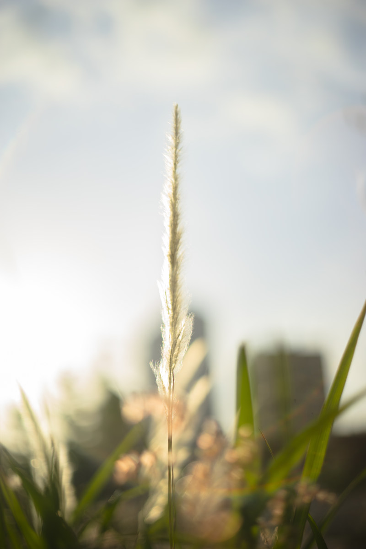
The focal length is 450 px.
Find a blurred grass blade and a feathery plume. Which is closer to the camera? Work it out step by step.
Blurred grass blade: pixel (104, 472), depth ≈ 31.6 cm
Feathery plume: pixel (172, 271), depth ≈ 23.1 cm
Comparison: 23.1 < 31.6
Answer: feathery plume
